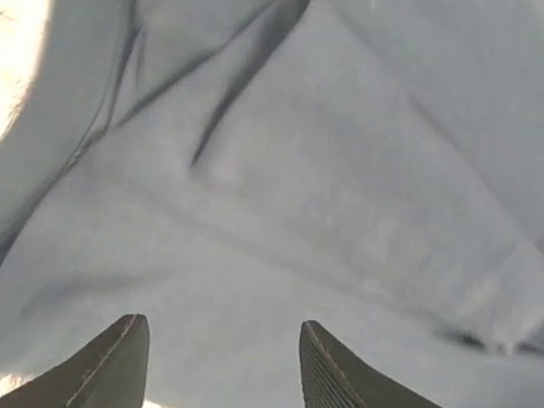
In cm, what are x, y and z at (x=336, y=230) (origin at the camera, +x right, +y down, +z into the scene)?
(2.9, 1.2, 27.4)

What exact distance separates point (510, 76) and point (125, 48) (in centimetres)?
16.9

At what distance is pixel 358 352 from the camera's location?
1.008 feet

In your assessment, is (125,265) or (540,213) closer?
(125,265)

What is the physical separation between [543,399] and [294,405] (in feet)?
0.560

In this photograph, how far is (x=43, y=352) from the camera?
0.242m

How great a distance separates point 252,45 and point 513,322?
0.722 feet

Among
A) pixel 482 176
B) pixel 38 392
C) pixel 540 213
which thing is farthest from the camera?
pixel 540 213

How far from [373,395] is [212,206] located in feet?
0.516

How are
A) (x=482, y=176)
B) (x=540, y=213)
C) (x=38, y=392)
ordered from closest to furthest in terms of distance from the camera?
(x=38, y=392) < (x=482, y=176) < (x=540, y=213)

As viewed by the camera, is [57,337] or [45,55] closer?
[45,55]

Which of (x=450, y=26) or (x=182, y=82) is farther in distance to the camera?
(x=450, y=26)

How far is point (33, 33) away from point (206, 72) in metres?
0.062

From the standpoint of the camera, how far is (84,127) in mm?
213

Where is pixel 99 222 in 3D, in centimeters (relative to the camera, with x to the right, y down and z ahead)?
(-6.8, 0.7, 22.5)

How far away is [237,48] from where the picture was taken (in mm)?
224

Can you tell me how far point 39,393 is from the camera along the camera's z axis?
0.088 metres

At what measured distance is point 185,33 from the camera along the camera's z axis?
0.721 feet

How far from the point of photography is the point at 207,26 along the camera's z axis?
8.73 inches

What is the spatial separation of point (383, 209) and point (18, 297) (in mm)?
166

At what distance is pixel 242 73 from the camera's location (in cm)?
22.3

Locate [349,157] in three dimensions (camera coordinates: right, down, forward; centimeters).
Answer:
(3.3, -2.0, 26.1)

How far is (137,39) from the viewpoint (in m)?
0.212
